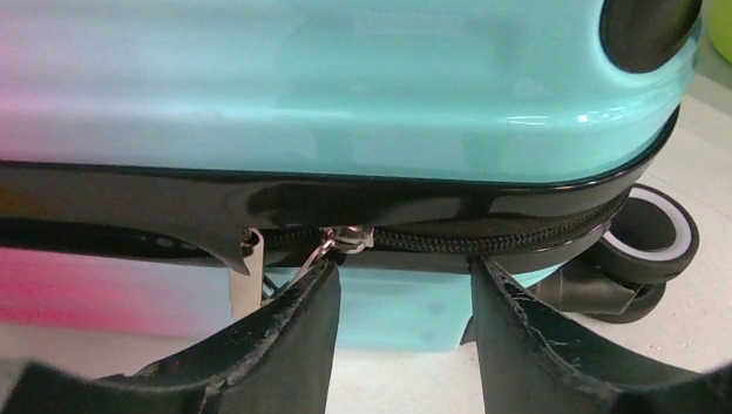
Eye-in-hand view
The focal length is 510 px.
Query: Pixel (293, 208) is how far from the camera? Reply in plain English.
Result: The camera is separated from pixel (293, 208) by 13.2 centimetres.
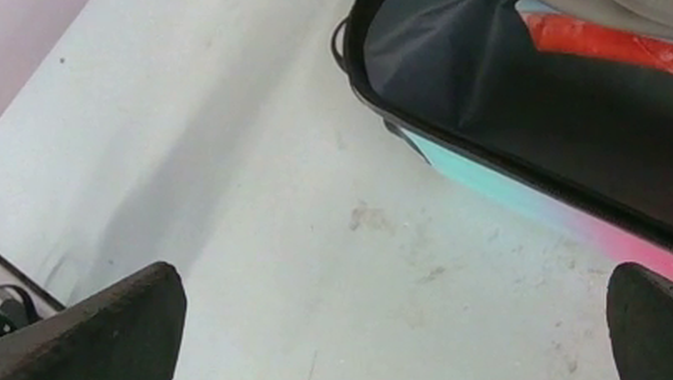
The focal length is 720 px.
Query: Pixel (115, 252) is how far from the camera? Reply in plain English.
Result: The camera is separated from pixel (115, 252) by 56.1 centimetres.
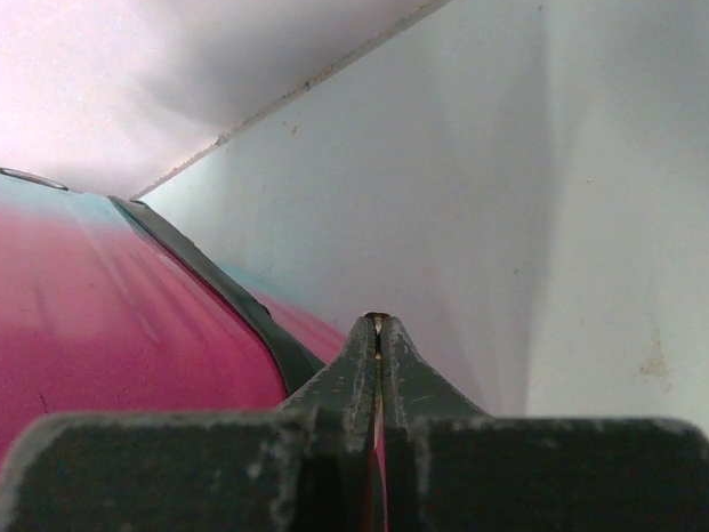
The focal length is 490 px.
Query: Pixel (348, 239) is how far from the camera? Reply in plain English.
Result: The camera is separated from pixel (348, 239) by 38.2 centimetres.
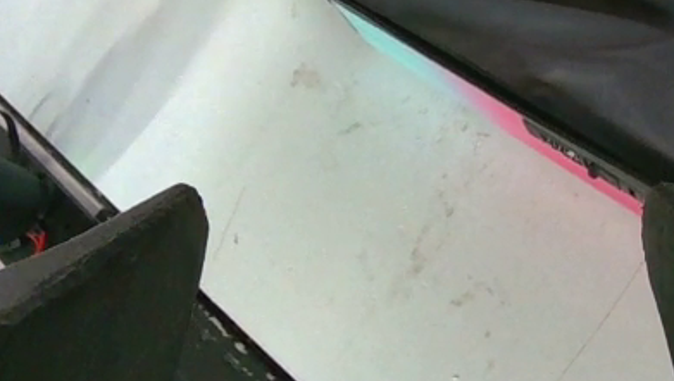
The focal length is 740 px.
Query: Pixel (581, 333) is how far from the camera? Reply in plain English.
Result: The camera is separated from pixel (581, 333) by 41.5 centimetres.
